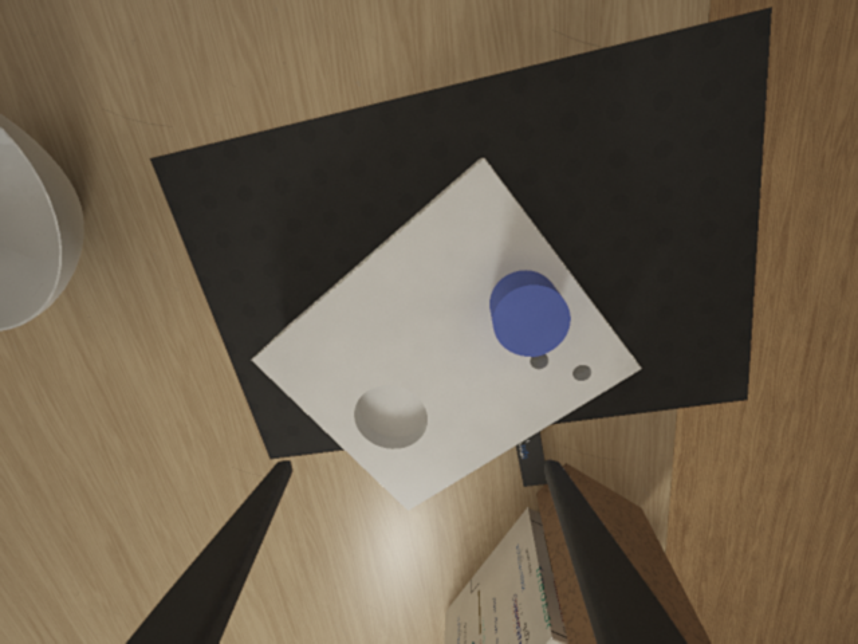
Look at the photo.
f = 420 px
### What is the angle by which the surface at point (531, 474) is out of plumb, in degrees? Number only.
90

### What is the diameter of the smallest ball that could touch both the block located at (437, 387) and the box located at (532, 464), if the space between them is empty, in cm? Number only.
2.0

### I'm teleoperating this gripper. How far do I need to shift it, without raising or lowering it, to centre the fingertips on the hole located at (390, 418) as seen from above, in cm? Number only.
6.7

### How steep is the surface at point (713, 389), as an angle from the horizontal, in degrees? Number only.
0

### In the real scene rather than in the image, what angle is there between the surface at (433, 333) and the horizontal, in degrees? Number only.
0

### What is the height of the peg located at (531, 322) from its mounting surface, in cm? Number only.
3.3

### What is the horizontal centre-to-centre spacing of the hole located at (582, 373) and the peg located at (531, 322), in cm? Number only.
6.2

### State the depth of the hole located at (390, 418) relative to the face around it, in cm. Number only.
1.4

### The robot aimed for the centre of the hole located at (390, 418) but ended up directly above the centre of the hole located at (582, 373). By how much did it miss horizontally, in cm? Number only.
13.3

